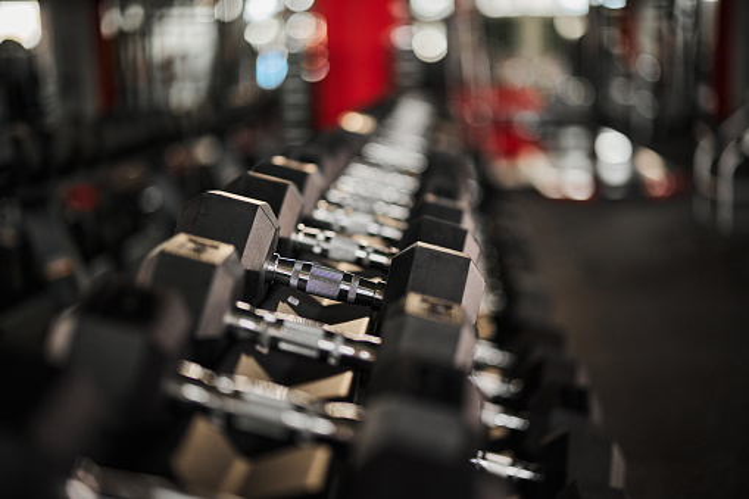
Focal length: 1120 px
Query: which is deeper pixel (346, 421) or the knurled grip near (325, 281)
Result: knurled grip near (325, 281)
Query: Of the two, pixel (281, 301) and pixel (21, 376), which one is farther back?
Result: pixel (281, 301)
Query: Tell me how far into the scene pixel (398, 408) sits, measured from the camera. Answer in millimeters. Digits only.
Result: 755
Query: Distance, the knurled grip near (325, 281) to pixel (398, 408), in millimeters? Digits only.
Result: 352
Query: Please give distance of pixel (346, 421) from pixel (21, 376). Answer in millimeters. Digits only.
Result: 253
